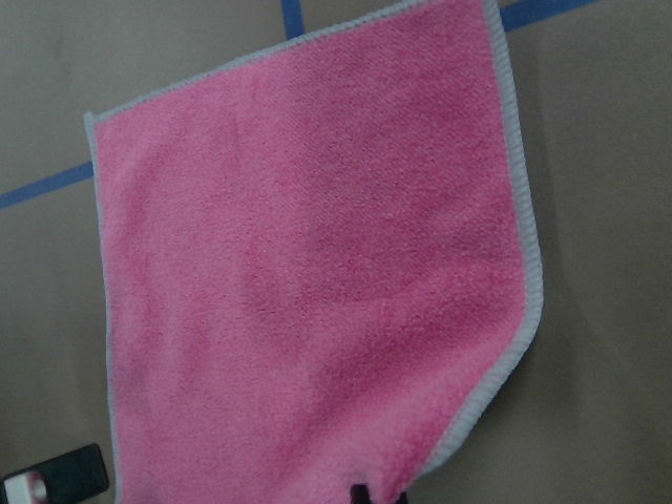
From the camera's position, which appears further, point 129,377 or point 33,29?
point 33,29

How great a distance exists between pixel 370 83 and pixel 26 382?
0.308 meters

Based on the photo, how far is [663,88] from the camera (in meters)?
0.165

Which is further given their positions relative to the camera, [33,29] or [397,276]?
[33,29]

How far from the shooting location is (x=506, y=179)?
187 mm

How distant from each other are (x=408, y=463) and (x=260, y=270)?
11.5 centimetres

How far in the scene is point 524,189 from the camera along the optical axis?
183mm

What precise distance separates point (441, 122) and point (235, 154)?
0.106 m

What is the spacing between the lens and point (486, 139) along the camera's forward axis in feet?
0.627

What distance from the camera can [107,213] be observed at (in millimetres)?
291

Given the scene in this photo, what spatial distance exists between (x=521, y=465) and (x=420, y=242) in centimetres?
9.4

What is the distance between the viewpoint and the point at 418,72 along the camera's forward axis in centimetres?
20.4

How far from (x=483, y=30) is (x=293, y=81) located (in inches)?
3.49

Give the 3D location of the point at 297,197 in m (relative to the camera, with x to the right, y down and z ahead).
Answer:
(-0.018, -0.025, 0.229)

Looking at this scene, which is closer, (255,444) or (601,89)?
(601,89)

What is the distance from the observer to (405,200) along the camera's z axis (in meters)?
0.205

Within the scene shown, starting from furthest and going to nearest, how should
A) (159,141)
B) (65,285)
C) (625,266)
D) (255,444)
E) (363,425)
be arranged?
1. (65,285)
2. (159,141)
3. (255,444)
4. (363,425)
5. (625,266)

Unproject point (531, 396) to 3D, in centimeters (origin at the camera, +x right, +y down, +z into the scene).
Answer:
(7.4, 5.5, 18.3)

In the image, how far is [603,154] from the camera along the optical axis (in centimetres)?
17.3

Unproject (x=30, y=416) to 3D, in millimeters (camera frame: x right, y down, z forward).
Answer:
(-210, 114, 332)

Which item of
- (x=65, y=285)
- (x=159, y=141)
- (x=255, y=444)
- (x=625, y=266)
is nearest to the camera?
(x=625, y=266)

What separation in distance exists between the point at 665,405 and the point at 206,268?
0.206 metres

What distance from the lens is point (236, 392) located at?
0.798 feet
